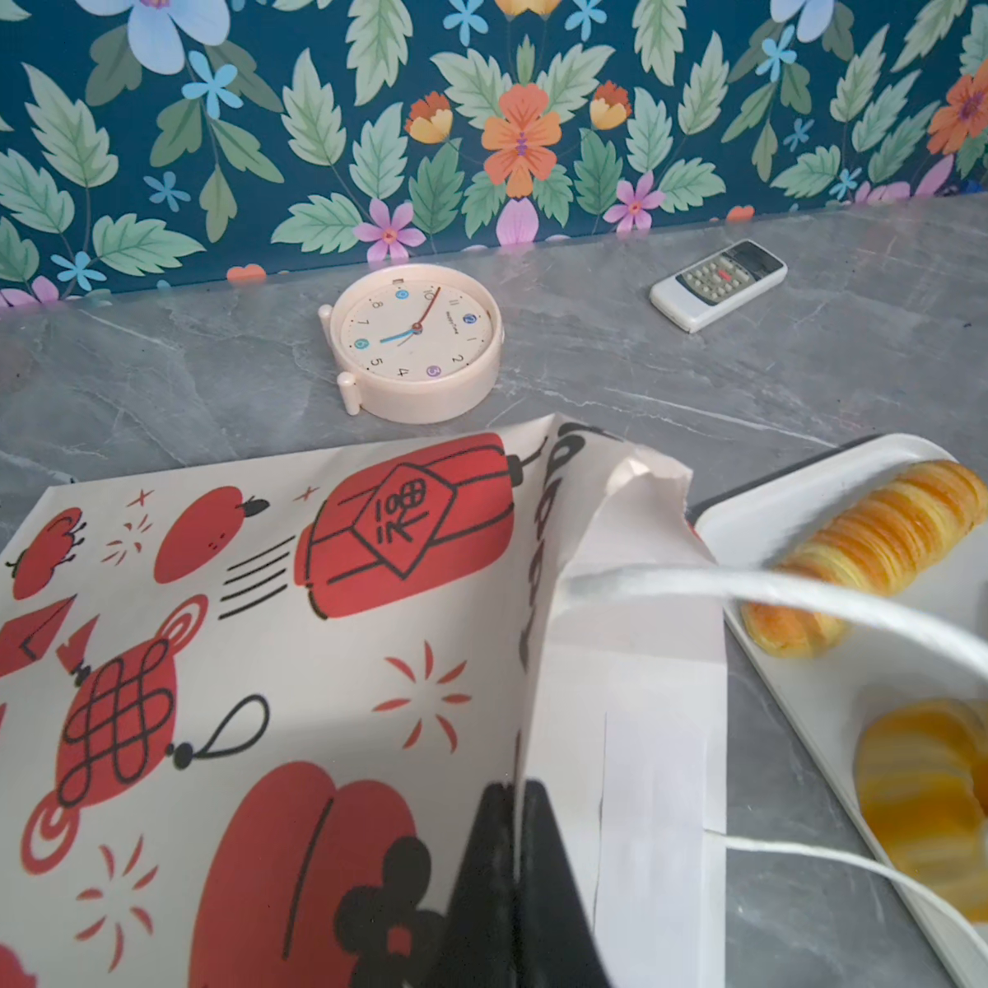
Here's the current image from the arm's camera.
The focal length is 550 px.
Q1. Seen from behind a backlit sign showing this photo, does the white remote appear to the right or left of the clock?
A1. left

Q2. Splitting the photo down the middle, which half would be safe to throw away if the white remote is needed, right or left?
A2. left

